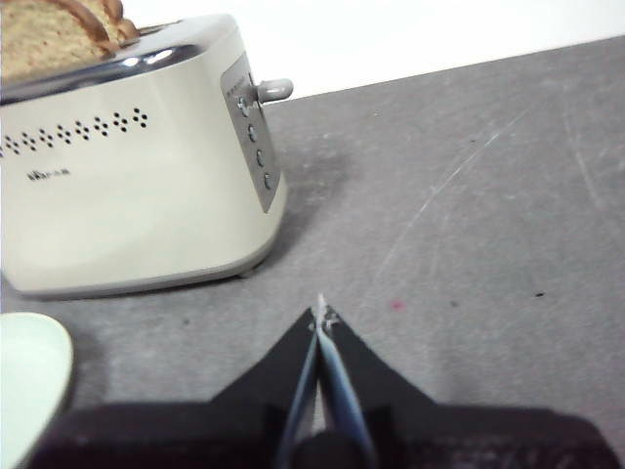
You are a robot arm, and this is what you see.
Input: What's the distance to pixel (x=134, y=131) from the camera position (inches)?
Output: The depth of pixel (x=134, y=131) is 11.1 inches.
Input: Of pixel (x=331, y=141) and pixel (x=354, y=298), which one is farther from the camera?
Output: As for pixel (x=354, y=298) and pixel (x=331, y=141), the farther away is pixel (x=331, y=141).
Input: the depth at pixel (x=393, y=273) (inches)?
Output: Along the camera's viewing axis, pixel (x=393, y=273) is 12.9 inches out.
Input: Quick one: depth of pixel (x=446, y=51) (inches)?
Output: Pixel (x=446, y=51) has a depth from the camera of 27.3 inches.
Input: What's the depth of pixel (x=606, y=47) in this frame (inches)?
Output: Seen from the camera, pixel (x=606, y=47) lies at a depth of 25.0 inches.
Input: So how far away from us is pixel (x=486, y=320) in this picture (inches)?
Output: Relative to the camera, pixel (x=486, y=320) sits at a depth of 10.8 inches.
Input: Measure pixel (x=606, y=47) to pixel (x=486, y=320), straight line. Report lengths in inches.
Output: Straight-line distance, pixel (x=606, y=47) to pixel (x=486, y=320): 22.6 inches.
